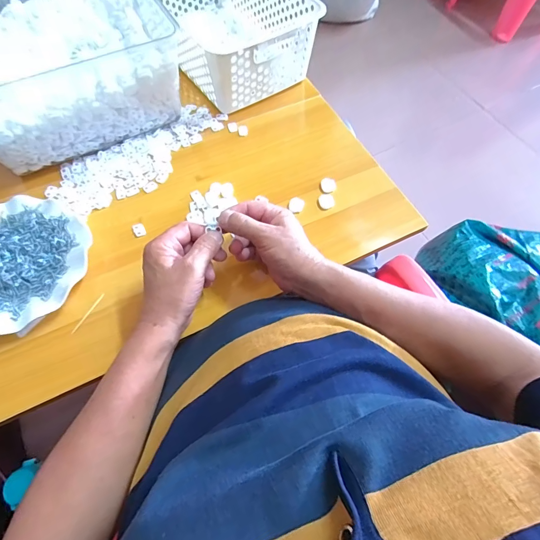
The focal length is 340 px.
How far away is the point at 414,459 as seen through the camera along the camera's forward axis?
18.8 centimetres

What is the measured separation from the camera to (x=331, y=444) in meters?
0.20

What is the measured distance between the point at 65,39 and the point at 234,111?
271 mm

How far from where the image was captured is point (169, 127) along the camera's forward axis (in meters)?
0.54

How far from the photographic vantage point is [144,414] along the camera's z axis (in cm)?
32.5

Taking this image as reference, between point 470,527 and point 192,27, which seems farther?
point 192,27

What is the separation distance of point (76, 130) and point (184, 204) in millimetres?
173

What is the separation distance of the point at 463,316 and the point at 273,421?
22.3 centimetres

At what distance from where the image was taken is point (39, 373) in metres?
0.38

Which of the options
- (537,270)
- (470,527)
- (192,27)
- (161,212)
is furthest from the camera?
(537,270)

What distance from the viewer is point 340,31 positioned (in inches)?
64.97

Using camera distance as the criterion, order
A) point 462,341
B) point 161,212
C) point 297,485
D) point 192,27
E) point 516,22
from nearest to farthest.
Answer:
point 297,485, point 462,341, point 161,212, point 192,27, point 516,22

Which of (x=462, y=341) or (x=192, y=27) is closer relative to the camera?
(x=462, y=341)

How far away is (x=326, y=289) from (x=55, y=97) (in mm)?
425

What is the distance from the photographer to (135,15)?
53.9cm

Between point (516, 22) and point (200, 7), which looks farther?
point (516, 22)

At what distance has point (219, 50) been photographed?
24.39 inches

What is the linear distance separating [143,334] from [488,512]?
0.29 m

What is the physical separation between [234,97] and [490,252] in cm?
60.4

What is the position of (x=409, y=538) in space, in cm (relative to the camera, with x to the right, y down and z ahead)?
(6.2, 12.0, 15.2)

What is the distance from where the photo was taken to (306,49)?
563 millimetres

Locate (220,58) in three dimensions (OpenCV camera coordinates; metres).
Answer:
(-0.068, -0.291, 0.472)

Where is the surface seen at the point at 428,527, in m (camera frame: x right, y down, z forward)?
(0.072, 0.117, 0.156)
